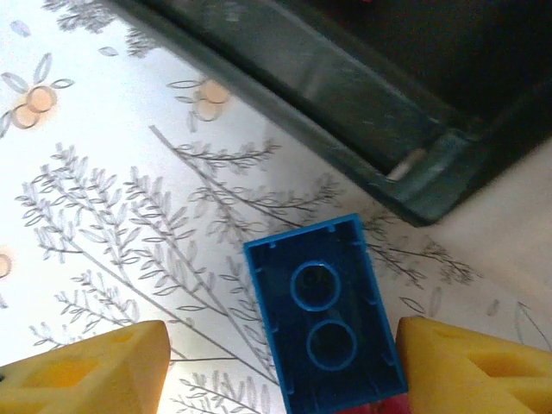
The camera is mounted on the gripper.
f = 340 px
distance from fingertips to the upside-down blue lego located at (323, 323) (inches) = 0.5
